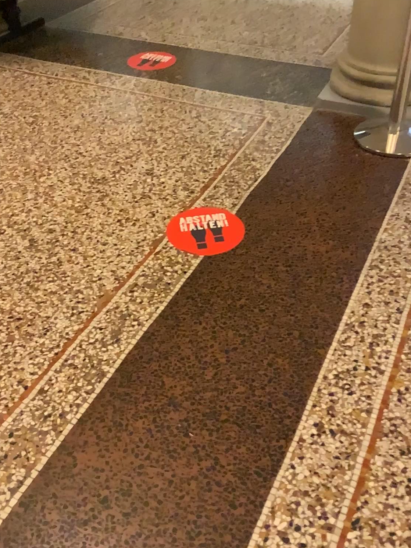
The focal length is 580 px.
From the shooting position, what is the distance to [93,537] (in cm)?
135

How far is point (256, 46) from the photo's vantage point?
3.67 m

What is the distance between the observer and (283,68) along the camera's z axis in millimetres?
3364

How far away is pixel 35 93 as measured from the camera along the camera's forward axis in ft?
10.5

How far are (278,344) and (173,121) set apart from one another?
153cm

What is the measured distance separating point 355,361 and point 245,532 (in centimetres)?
60

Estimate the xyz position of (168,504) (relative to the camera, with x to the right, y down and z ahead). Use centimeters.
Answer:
(-9, 54, 141)

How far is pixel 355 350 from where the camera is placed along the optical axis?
1.74m

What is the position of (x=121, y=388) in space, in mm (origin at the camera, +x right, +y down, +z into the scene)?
(-237, 322, 1665)

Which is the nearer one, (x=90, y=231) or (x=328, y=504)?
(x=328, y=504)

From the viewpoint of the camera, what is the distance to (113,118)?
292 centimetres

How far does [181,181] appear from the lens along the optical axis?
8.10 ft

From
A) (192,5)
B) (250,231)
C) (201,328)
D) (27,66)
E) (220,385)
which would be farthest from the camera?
(192,5)

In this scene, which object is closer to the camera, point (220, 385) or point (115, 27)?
point (220, 385)

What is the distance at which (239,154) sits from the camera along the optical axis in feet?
8.63

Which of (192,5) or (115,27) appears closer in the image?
(115,27)

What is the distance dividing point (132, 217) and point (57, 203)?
12.9 inches

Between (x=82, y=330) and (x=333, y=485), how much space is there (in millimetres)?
862

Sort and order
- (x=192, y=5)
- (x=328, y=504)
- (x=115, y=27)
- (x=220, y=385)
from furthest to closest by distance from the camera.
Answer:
(x=192, y=5), (x=115, y=27), (x=220, y=385), (x=328, y=504)

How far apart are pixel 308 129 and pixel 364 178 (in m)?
0.47

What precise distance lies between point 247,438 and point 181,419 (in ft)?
0.60

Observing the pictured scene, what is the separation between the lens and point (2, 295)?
1.96 m

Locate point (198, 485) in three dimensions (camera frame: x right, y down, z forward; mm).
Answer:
(-17, 508, 1441)
